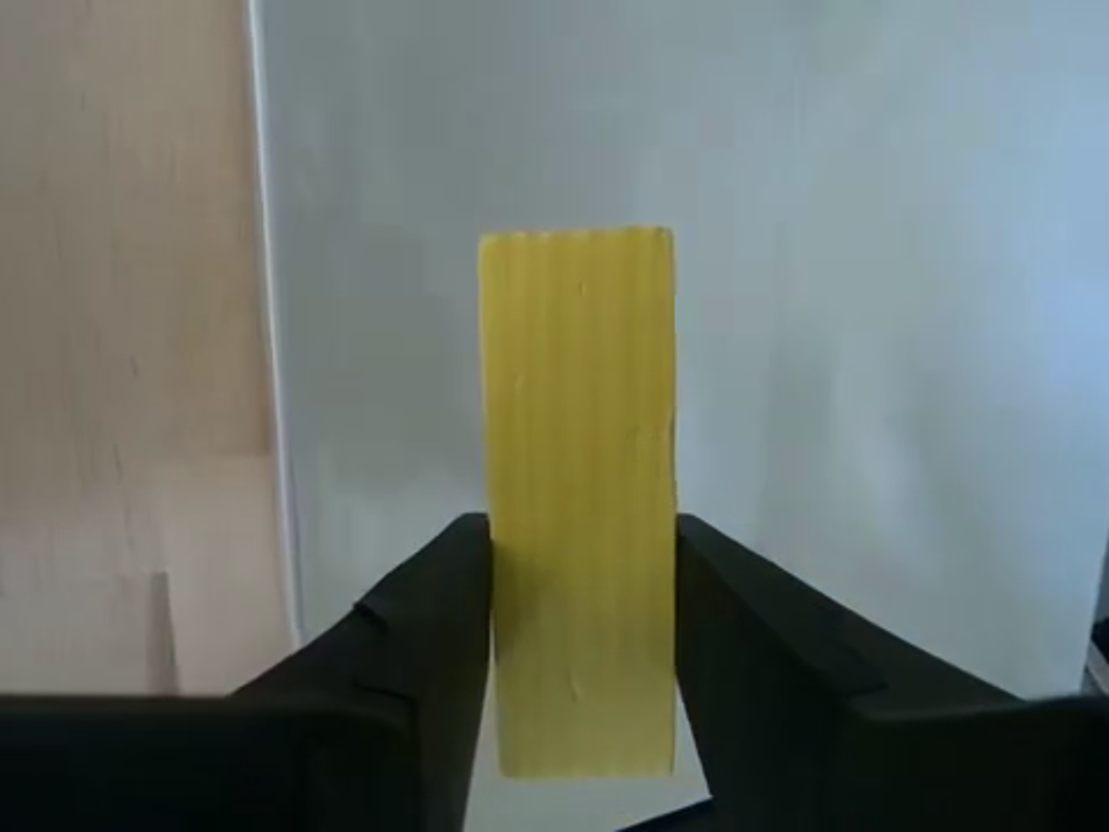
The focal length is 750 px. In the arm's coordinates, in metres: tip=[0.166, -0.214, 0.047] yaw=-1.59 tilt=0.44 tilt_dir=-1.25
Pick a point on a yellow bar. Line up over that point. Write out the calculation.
Yellow bar: at (576, 465)
Spot straight below the gripper: (587, 553)
Error right in the image: about -0.008 m
Error up in the image: about 0.017 m
Image right, in the arm's axes = (cos(yaw), sin(yaw)) = (cos(-1.59), sin(-1.59)) = (-0.019, -1.000)
Image up, in the arm's axes = (-sin(yaw), cos(yaw)) = (1.000, -0.019)
Move = error right * image right + error up * image up = -0.008 * (-0.019, -1.000) + 0.017 * (1.000, -0.019) = (0.017, 0.008) m
Goal = tip + move = (0.166, -0.214) + (0.017, 0.008) = (0.183, -0.206) m
Length of the move = sqrt(0.017^2 + 0.008^2) = 0.019 m
Lined up before the move (within 0.02 m)? 0.019 < 0.02, so yes
